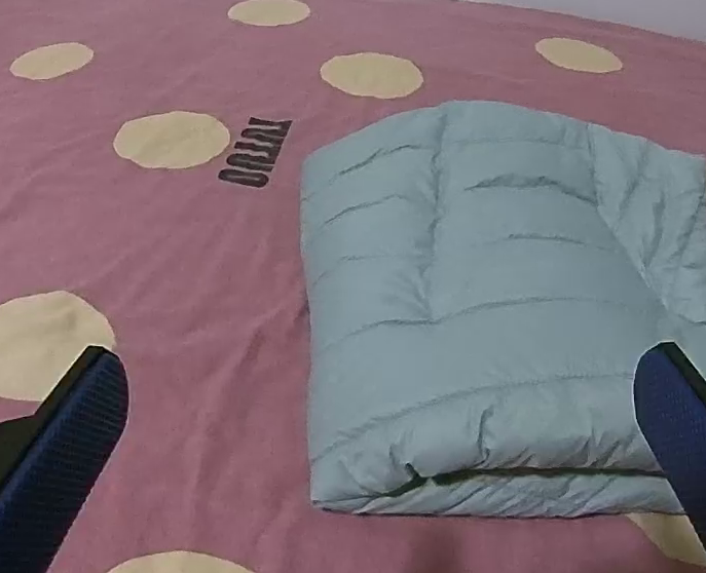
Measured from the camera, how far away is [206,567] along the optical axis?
26.2 cm

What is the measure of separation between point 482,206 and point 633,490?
6.94 inches

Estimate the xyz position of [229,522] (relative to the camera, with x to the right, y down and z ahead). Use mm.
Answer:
(-57, 111, 281)

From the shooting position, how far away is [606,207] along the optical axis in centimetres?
37.3

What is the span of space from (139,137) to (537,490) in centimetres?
44.3

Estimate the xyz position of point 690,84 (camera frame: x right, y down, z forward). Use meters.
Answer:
(0.411, -0.234, 0.671)

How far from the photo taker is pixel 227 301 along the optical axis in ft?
1.304

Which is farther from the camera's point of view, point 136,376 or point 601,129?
point 601,129

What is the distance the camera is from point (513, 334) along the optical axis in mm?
278

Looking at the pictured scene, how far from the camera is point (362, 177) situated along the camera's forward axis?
1.297ft

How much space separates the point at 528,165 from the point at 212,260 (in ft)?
0.709

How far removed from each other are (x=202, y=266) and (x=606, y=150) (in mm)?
282

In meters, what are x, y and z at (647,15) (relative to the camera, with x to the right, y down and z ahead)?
(0.427, -0.379, 0.791)

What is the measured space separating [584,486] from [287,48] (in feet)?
1.889

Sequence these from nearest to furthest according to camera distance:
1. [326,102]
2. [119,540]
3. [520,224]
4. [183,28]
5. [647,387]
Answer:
[647,387]
[119,540]
[520,224]
[326,102]
[183,28]

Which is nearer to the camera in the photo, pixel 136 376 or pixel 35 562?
pixel 35 562

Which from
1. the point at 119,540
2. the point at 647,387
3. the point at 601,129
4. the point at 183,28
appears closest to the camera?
the point at 647,387

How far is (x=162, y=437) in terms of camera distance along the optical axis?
315mm

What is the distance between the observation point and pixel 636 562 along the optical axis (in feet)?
0.876

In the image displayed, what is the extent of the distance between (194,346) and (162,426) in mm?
61

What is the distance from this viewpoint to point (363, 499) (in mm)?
275

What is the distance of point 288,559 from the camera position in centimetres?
26.9

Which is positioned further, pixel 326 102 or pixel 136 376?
pixel 326 102
